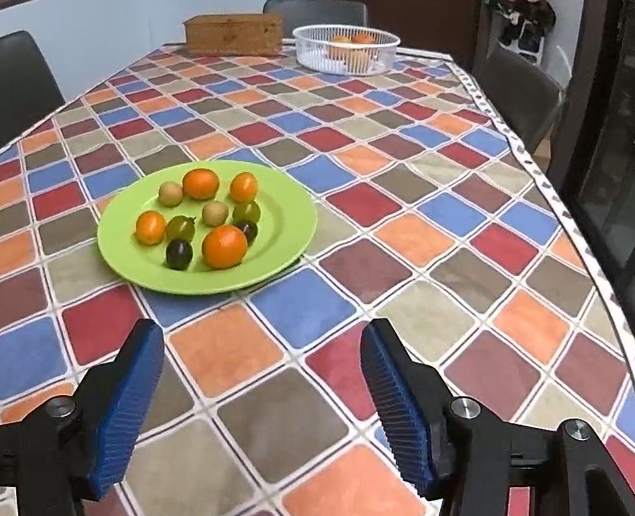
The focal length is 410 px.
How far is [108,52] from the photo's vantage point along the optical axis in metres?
1.49

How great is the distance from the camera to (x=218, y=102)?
0.70m

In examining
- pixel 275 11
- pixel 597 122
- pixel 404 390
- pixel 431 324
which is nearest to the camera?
pixel 404 390

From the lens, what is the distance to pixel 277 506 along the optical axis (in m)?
0.22

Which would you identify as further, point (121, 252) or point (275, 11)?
point (275, 11)

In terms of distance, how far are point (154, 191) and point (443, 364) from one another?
1.148 ft

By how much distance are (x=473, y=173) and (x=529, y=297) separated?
236 millimetres

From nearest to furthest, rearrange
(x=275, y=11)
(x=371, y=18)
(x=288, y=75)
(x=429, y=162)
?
1. (x=429, y=162)
2. (x=288, y=75)
3. (x=275, y=11)
4. (x=371, y=18)

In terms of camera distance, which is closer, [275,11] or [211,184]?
[211,184]

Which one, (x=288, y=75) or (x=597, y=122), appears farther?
(x=597, y=122)

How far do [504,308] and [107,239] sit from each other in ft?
1.26

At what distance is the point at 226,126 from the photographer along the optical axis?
2.020ft

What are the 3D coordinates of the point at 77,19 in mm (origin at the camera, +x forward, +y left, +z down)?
(1223, 922, -925)

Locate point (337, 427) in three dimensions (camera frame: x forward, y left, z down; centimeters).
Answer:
(26.7, -1.6, 11.6)

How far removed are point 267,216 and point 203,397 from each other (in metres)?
0.21

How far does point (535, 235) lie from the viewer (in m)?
0.45

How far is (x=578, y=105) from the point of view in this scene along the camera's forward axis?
5.317 ft

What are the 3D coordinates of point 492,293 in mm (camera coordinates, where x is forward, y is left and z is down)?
(372, -167, 37)

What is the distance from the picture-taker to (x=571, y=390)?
0.950ft

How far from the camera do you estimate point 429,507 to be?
223 millimetres

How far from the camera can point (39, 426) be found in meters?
0.07

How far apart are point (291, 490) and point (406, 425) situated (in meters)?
0.18

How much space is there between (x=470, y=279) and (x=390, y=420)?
0.32 metres
